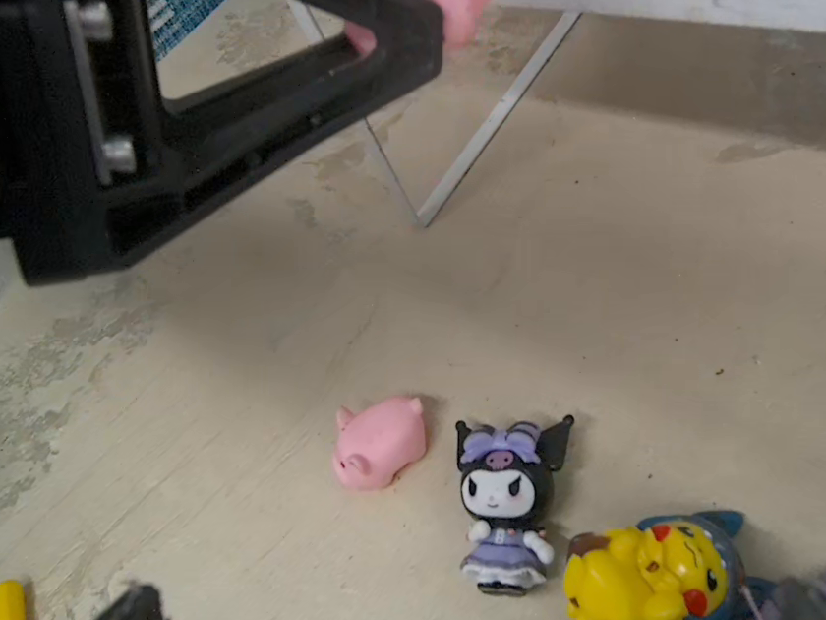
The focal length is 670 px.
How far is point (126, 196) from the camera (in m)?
0.111
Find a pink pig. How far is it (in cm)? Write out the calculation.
Position in the image: (381, 436)
Edges: (335, 449), (426, 437)
Size in the image = sqrt((426 - 335)**2 + (449 - 437)**2) = 92 px
Actual size ~ 4.1 cm
Distance from the camera = focal length * actual size / size in the image = 670 * 4.1 / 92 = 29.9 cm
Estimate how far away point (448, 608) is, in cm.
26.7
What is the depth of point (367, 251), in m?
0.405
